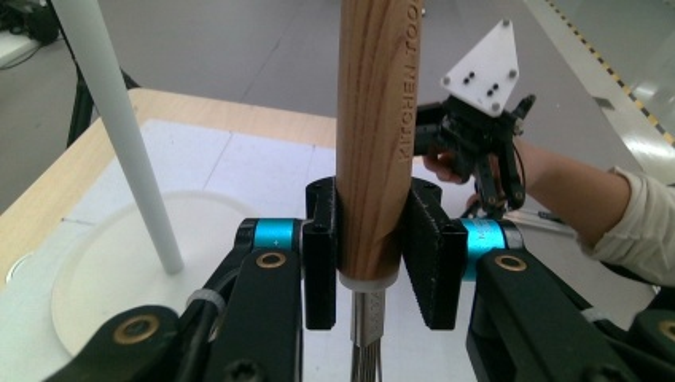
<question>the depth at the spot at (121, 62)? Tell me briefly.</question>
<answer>65.4 in.</answer>
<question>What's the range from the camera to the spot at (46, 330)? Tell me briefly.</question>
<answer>Somewhere near 12.0 in.</answer>
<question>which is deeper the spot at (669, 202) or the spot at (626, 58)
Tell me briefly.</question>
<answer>That would be the spot at (626, 58).</answer>
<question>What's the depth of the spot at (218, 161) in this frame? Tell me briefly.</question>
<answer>The camera is 18.5 in from the spot at (218, 161).</answer>
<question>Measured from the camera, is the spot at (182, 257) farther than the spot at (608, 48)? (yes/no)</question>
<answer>No.</answer>
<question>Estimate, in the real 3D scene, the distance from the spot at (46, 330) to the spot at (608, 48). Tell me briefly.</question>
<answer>Somewhere around 137.8 in.</answer>
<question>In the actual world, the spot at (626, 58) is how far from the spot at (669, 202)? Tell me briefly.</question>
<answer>About 116.1 in apart.</answer>
